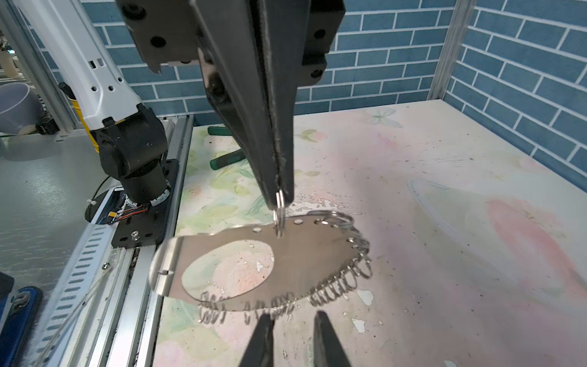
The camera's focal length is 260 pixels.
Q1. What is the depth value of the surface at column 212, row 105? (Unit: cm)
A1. 12.4 cm or so.

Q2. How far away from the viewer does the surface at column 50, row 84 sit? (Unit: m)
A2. About 0.567 m from the camera.

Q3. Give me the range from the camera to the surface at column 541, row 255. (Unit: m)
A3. About 0.378 m from the camera.

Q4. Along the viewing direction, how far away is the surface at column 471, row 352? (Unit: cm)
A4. The camera is 28.8 cm from the surface at column 471, row 352.

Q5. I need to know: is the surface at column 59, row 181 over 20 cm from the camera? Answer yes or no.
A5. Yes.

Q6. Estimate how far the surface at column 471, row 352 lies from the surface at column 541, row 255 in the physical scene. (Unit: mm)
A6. Approximately 197 mm.

